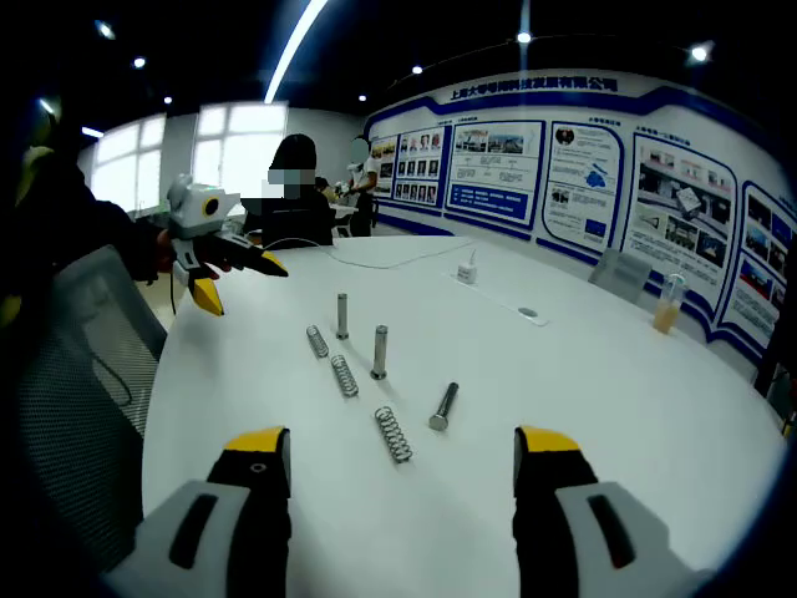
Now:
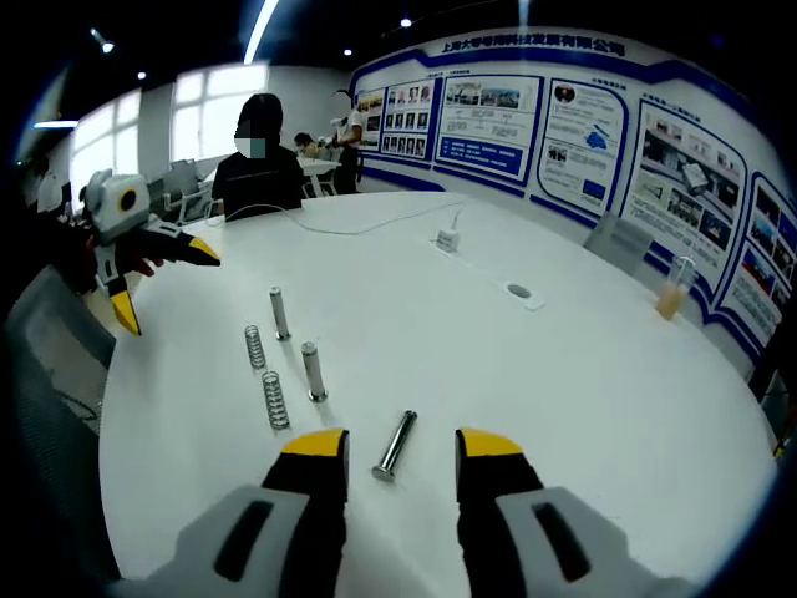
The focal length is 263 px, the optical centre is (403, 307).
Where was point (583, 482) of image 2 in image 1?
[595, 440]
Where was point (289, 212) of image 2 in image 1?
[323, 247]
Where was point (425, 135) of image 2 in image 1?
[436, 182]
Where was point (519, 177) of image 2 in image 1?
[526, 221]
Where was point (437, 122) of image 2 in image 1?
[447, 169]
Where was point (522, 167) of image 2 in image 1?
[528, 211]
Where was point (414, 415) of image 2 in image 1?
[457, 386]
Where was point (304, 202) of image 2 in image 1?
[335, 240]
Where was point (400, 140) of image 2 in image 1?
[412, 187]
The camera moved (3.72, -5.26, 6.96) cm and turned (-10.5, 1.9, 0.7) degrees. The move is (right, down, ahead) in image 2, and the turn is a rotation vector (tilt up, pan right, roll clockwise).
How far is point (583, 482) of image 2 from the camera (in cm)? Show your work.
Match in image 1: (595, 440)
Lens distortion: too large to triangulate
Estimated depth: about 14.4 cm
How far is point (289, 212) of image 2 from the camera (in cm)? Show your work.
Match in image 1: (323, 247)
Lens distortion: too large to triangulate
Estimated depth: about 63.0 cm
